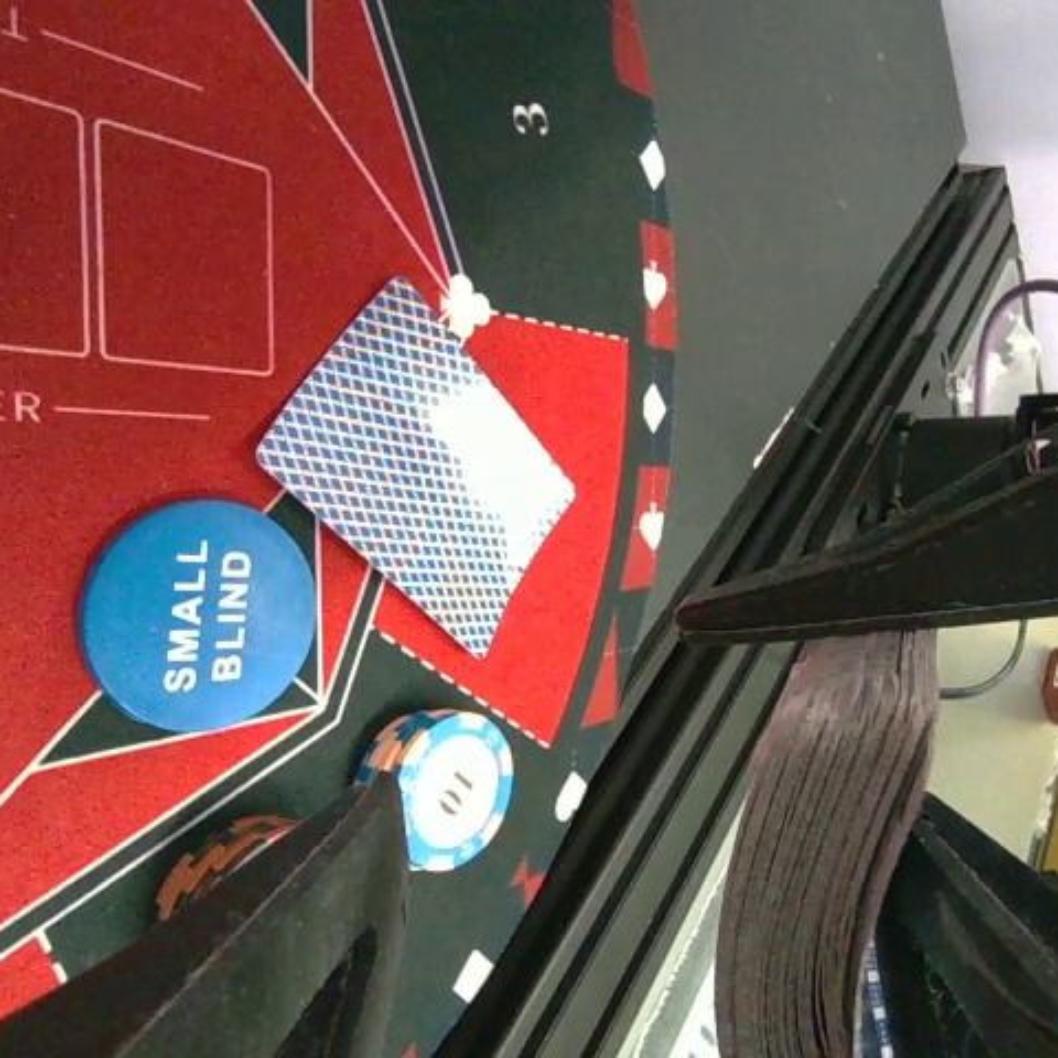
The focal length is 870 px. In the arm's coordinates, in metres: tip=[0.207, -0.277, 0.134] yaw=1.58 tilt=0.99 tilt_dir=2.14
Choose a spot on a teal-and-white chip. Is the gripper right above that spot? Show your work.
Teal-and-white chip: at (444, 787)
Spot straight below the gripper: (156, 703)
Gap right in the picture ≈ 0.067 m
Gap up in the picture ≈ -0.030 m
Picture right, in the arm's axes = (cos(yaw), sin(yaw)) = (cos(1.58), sin(1.58)) = (-0.009, 1.000)
Picture up, in the arm's axes = (-sin(yaw), cos(yaw)) = (-1.000, -0.009)
Move = gap right × picture right + gap up × picture up = 0.067 × (-0.009, 1.000) + (-0.030) × (-1.000, -0.009) = (0.029, 0.067) m
New position = tip + move = (0.207, -0.277) + (0.029, 0.067) = (0.236, -0.210) m
Length of the move = √(0.029² + 0.067²) = 0.073 m
Lined up (within 0.02 m)? 0.073 ≥ 0.02, so no
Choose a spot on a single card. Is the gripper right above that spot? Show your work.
Single card: at (415, 463)
Spot straight below the gripper: (156, 703)
Gap right in the picture ≈ 0.064 m
Gap up in the picture ≈ 0.052 m
Picture right, in the arm's axes = (cos(yaw), sin(yaw)) = (cos(1.58), sin(1.58)) = (-0.009, 1.000)
Picture up, in the arm's axes = (-sin(yaw), cos(yaw)) = (-1.000, -0.009)
Move = gap right × picture right + gap up × picture up = 0.064 × (-0.009, 1.000) + 0.052 × (-1.000, -0.009) = (-0.053, 0.064) m
New position = tip + move = (0.207, -0.277) + (-0.053, 0.064) = (0.154, -0.213) m
Length of the move = √((-0.053)² + 0.064²) = 0.083 m
Lined up (within 0.02 m)? 0.083 ≥ 0.02, so no
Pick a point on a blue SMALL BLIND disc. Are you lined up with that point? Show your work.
Blue SMALL BLIND disc: at (197, 611)
Spot straight below the gripper: (156, 703)
Gap right in the picture ≈ 0.008 m
Gap up in the picture ≈ 0.018 m
Picture right, in the arm's axes = (cos(yaw), sin(yaw)) = (cos(1.58), sin(1.58)) = (-0.009, 1.000)
Picture up, in the arm's axes = (-sin(yaw), cos(yaw)) = (-1.000, -0.009)
Move = gap right × picture right + gap up × picture up = 0.008 × (-0.009, 1.000) + 0.018 × (-1.000, -0.009) = (-0.018, 0.008) m
New position = tip + move = (0.207, -0.277) + (-0.018, 0.008) = (0.189, -0.269) m
Length of the move = √((-0.018)² + 0.008²) = 0.01970 m
Lined up (within 0.02 m)? 0.01970 < 0.02, so yes
